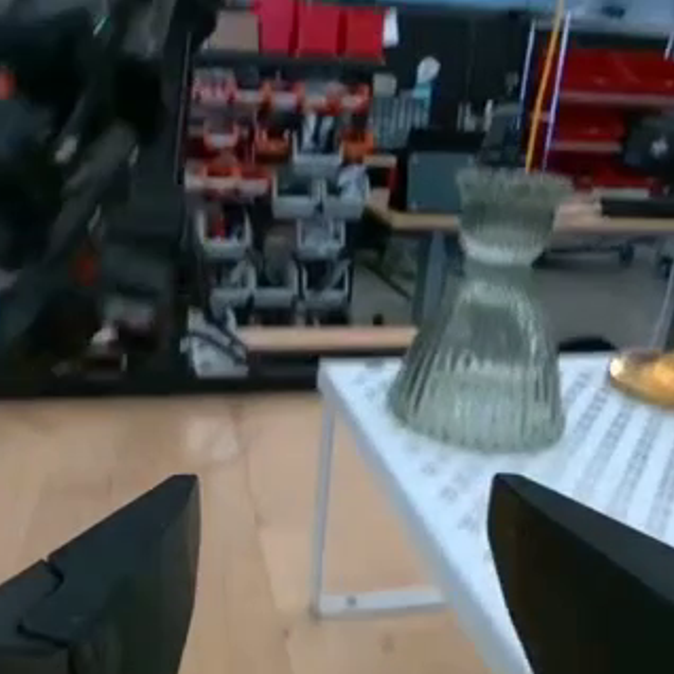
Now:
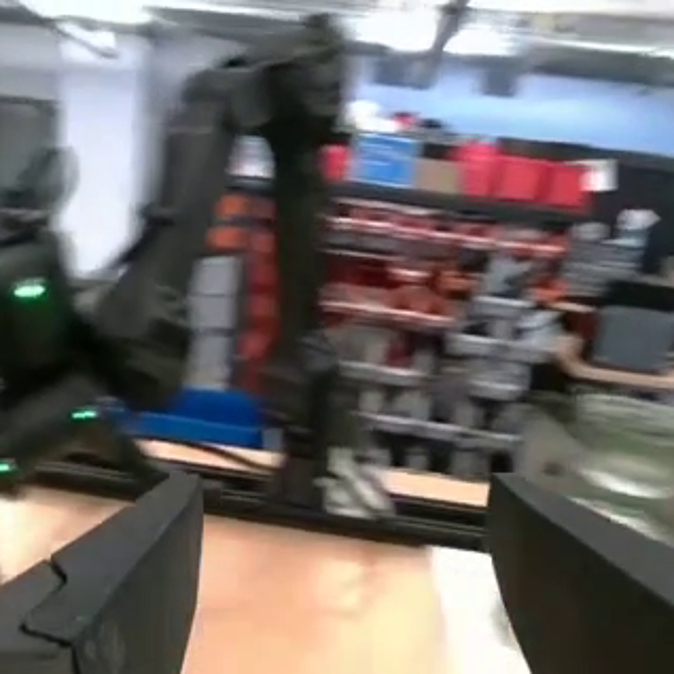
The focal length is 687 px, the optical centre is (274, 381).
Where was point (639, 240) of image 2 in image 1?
[428, 90]
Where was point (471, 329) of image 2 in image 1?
[293, 191]
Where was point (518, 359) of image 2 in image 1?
[337, 216]
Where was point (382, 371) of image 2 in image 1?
[208, 246]
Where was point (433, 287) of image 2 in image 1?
[246, 150]
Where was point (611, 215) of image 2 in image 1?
[407, 65]
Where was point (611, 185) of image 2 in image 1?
[395, 37]
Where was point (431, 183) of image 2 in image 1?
[231, 39]
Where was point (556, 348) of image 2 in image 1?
[371, 201]
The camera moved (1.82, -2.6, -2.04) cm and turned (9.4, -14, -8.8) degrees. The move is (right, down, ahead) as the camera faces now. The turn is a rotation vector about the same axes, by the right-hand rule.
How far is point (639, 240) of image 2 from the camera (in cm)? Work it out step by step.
In image 1: (428, 90)
Lens distortion: small
Without the rotation = (428, 90) rotated by (-9.4, 14, 8.8) degrees = (642, 235)
Shift in y = 235 - 240 = -5 px, too small to triangulate
Depth by eye: about 415.7 cm
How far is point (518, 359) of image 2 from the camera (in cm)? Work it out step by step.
In image 1: (337, 216)
Lens distortion: small
Without the rotation = (337, 216) rotated by (-9.4, 14, 8.8) degrees = (527, 351)
Shift in x = 527 - 518 = 9 px, too small to triangulate
Depth by eye: about 215.2 cm
